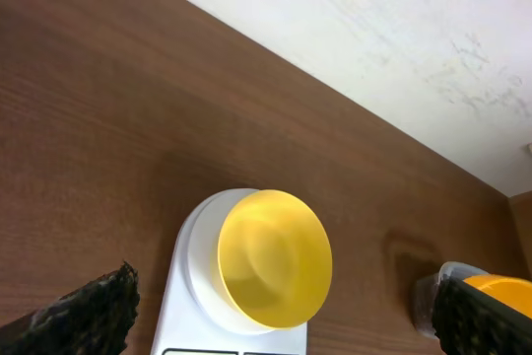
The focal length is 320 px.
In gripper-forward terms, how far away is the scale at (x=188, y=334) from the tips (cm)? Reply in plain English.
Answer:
Estimated 11.3 centimetres.
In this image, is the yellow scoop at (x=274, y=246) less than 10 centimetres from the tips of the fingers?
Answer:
no
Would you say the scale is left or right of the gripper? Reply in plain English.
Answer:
My answer: left.
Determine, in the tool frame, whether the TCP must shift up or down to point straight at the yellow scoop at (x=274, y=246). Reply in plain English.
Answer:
Shift down.
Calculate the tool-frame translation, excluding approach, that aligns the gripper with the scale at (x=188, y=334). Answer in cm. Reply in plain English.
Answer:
Move the gripper 8.7 centimetres to the left and 16.6 centimetres down.
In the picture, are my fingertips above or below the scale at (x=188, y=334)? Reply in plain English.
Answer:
The fingertips appear above the scale at (x=188, y=334) in the picture.
